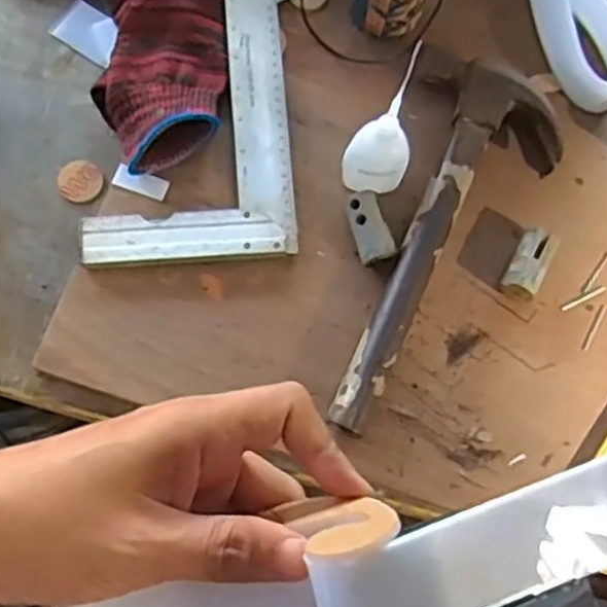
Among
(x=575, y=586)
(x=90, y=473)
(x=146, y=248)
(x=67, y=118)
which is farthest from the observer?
(x=67, y=118)

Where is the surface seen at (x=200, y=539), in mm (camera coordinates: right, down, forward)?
(-36, 82, 266)

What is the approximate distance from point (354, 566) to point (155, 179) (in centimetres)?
38.1

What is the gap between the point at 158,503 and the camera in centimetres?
26.8

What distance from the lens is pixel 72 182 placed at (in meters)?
0.579

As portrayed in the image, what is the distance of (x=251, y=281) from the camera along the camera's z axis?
0.551 m

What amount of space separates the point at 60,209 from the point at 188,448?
1.145 ft

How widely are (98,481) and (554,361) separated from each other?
372 millimetres

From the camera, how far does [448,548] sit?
10.28 inches

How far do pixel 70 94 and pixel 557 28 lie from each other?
375 millimetres

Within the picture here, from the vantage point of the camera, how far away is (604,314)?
56.1cm

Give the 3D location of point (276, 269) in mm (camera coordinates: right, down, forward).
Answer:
(-20, -24, 554)

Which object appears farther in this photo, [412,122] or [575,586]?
[412,122]

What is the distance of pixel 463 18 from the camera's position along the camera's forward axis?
0.607 metres

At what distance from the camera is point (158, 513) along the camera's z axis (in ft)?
0.876

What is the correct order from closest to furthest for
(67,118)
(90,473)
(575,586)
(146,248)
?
(575,586)
(90,473)
(146,248)
(67,118)

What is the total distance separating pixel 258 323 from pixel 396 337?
96 millimetres

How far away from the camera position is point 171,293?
54.3 cm

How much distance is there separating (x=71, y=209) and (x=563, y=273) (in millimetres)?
363

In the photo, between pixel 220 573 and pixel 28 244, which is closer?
pixel 220 573

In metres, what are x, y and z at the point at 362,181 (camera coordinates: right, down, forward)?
(0.042, -0.088, 0.565)

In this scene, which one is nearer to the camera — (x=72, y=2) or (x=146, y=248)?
(x=146, y=248)

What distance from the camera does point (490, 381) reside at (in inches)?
21.26
